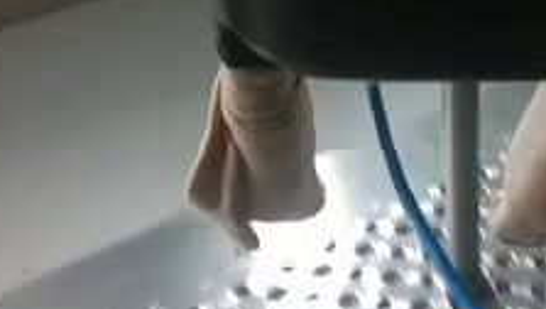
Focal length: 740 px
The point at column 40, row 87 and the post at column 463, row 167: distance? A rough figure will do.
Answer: 1.9 m
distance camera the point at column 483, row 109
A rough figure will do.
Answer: 0.4 m
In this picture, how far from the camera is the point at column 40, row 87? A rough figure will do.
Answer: 2.0 m
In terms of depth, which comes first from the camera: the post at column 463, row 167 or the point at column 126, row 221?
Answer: The post at column 463, row 167
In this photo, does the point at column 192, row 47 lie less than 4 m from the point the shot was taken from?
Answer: Yep
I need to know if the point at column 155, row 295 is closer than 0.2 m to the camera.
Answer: Nope
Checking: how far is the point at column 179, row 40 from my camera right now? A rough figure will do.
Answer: 2.1 m
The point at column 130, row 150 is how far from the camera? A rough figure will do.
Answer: 1.7 m
